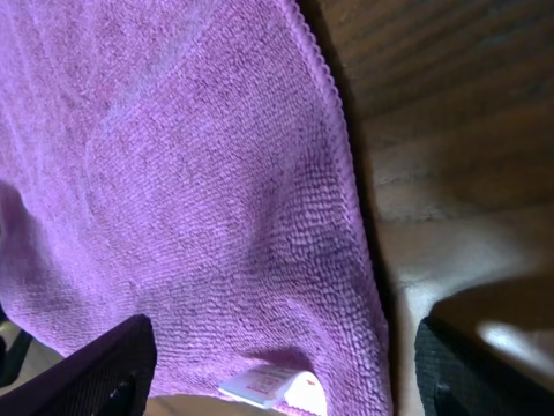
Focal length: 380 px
How far apart are the spot at pixel 49,325 and the spot at pixel 91,381 in real space, point to point?
20.1 cm
What's the difference between how far the spot at pixel 180,399 is and how far the spot at pixel 496,90 is from the camera?
11.5 cm
How far from the camera would you say the spot at pixel 49,325 is?
23.1 cm
Find out if the spot at pixel 373,276 is farther than 18 cm from the camera
no
Does the camera see the spot at pixel 244,147 from a shorter distance than the spot at pixel 91,381?
no
Between the spot at pixel 244,147 and the spot at pixel 180,399, what's the distance?
13.9 cm
